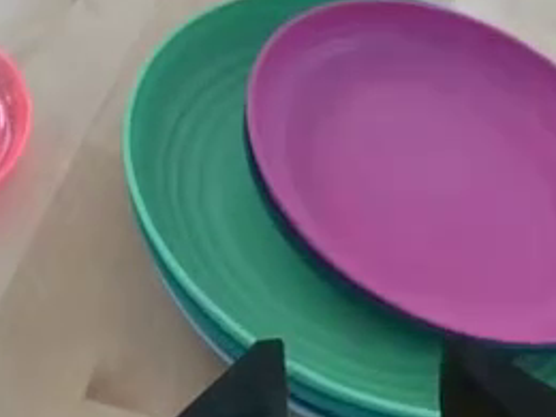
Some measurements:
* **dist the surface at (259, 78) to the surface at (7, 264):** 13 centimetres
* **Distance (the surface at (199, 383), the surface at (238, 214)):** 7 centimetres
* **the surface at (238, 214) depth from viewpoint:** 29 centimetres
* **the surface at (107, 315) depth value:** 28 centimetres
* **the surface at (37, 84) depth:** 37 centimetres
